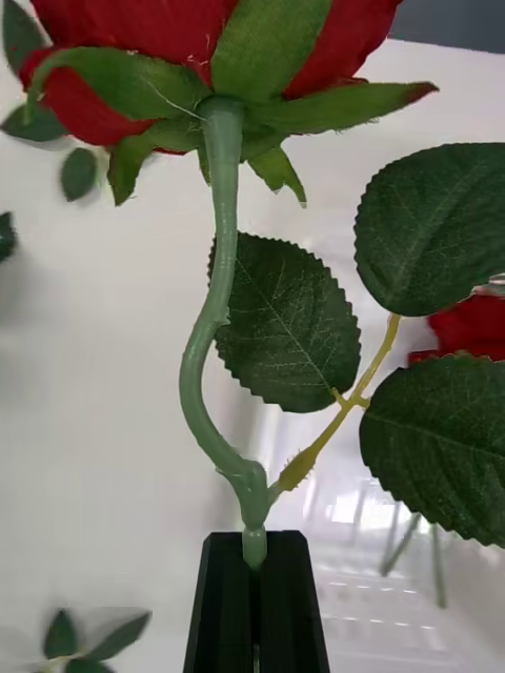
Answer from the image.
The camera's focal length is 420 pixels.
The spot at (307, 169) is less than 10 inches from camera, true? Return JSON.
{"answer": false}
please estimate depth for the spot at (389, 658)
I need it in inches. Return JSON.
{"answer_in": 14}
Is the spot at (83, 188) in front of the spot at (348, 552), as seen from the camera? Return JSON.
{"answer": true}
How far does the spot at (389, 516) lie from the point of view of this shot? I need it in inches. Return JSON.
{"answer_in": 16}
